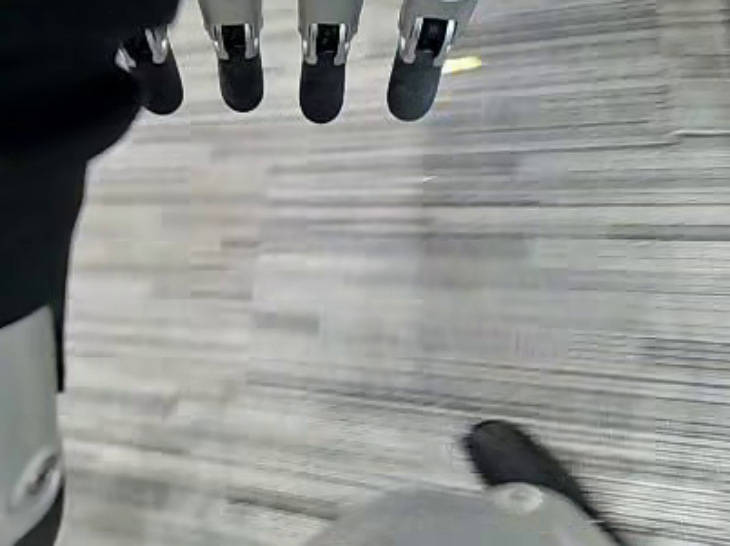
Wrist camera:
Q1. Give me the range from the camera to the surface at x=33, y=195. (in millimeters) No need to be exact. Digits only.
A1. 60

Q2. Estimate the camera's range to the surface at x=356, y=251. (in millimeters) No need to be exact. Digits only.
A2. 709

Q3. Find the distance between the surface at x=640, y=138 and the camera. (in millimeters) No need to be exact. Digits only.
A3. 647

Q4. How distant is the surface at x=33, y=195 from the surface at x=371, y=429 in millimeters? No need to be exact. Digits only.
A4. 621

Q5. Let me know the depth of the surface at x=429, y=458. (in millimeters) No need to be exact. Digits only.
A5. 631

Q6. Estimate how far the surface at x=436, y=311 lies from the surface at x=429, y=458 in the physical scene. (in millimeters) No need to be exact. Digits only.
A6. 155

Q7. What is the true 3D distance from the surface at x=640, y=138 to the surface at x=356, y=251 in millimeters? No need to be exact. Digits only.
A7. 324

